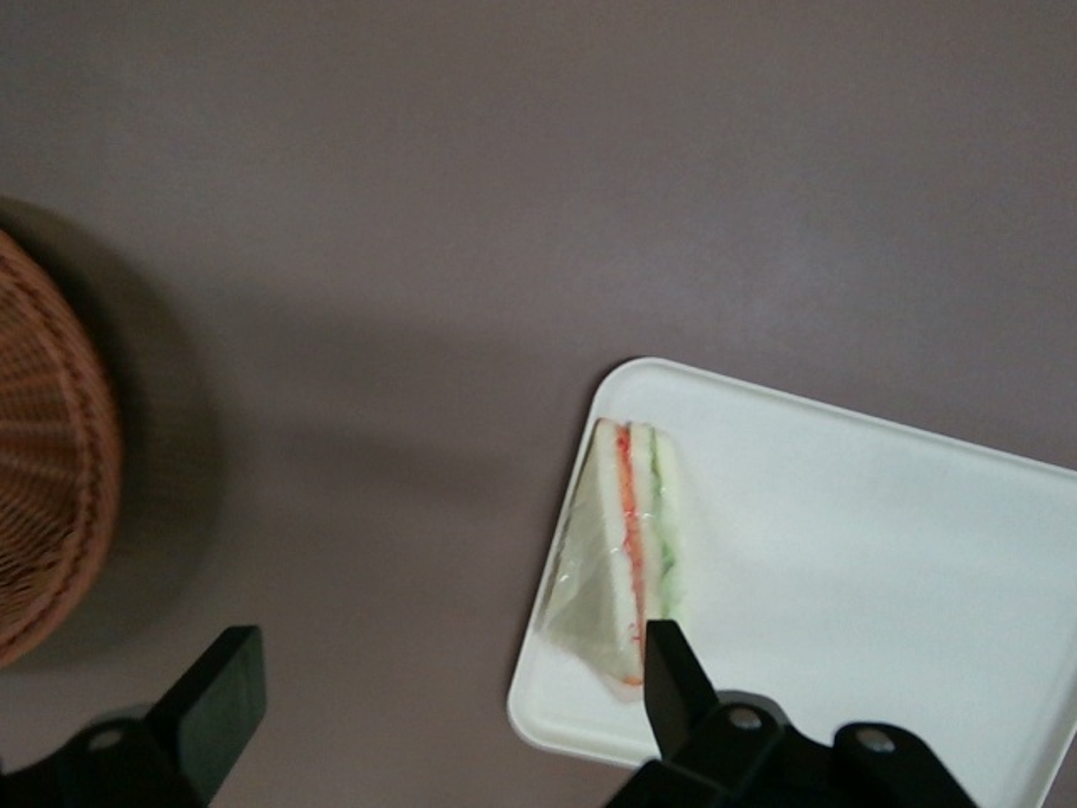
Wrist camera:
Input: Which image direction, right or left, takes a centred tool toward the tray at pixel (884, 568)?
Output: right
Input: Hit the tray at pixel (884, 568) from its right side, as seen in the image: would it move toward the picture's middle?
Output: yes
